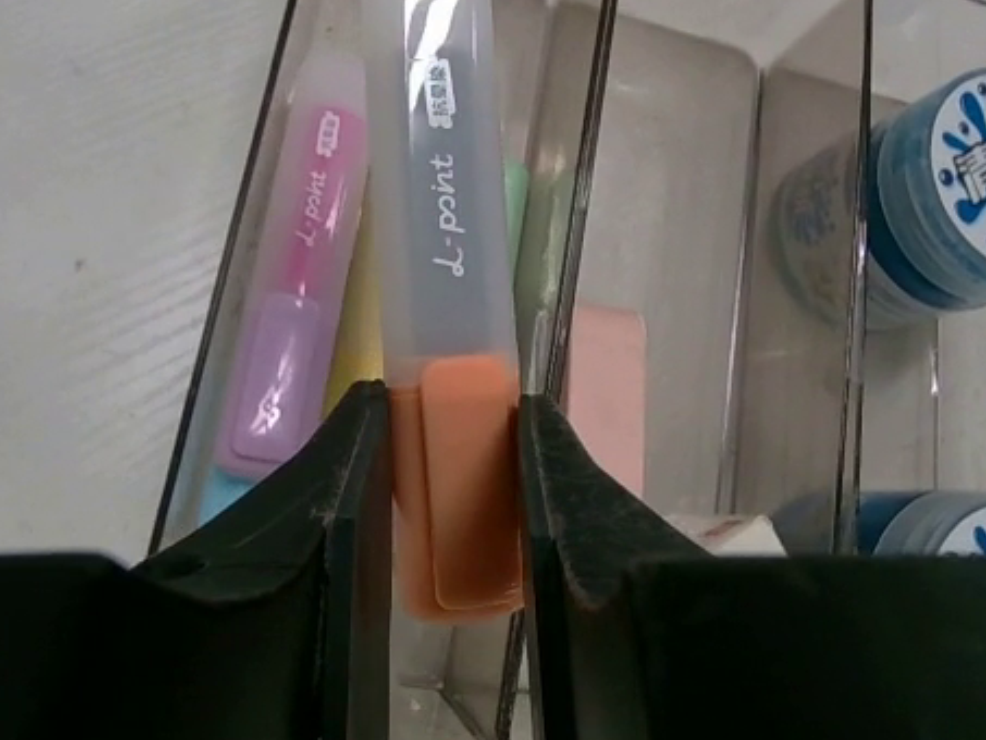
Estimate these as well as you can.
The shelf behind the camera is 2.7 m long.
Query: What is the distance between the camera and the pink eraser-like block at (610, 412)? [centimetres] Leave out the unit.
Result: 22.1
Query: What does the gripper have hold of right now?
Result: A highlighter with an orange cap
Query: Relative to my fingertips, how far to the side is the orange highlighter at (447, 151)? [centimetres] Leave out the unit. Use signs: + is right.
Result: -0.3
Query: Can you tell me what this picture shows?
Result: A dark gripper holds a highlighter with an orange cap above a clear divided organizer containing more highlighters and a pink block, with blue-lidded jars to the right.
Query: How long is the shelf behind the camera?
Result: 2.7 m
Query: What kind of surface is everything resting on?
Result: A pale, whitish tabletop
